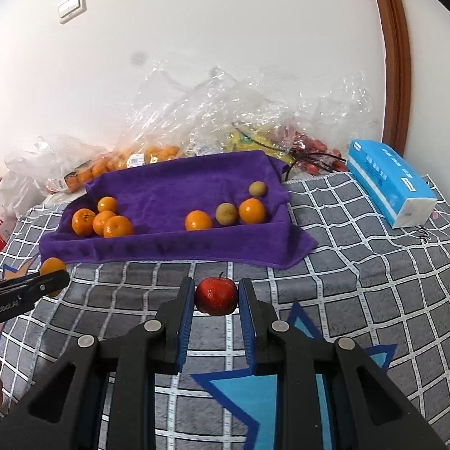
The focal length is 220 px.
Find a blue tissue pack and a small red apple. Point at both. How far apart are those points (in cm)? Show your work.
Blue tissue pack: pixel (391, 182), depth ≈ 21.8 cm
Small red apple: pixel (216, 295), depth ≈ 11.1 cm
Difference in the image plane ≈ 25.0 cm
Depth difference = 21.8 − 11.1 = 10.7 cm
Straight-line distance = √(difference in the image plane² + depth difference²) = √(25.0² + 10.7²) = 27.2 cm
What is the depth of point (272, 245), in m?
0.223
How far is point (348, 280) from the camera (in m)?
0.179
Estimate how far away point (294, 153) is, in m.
0.370
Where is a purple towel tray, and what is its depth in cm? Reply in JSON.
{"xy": [176, 248], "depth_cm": 24.7}
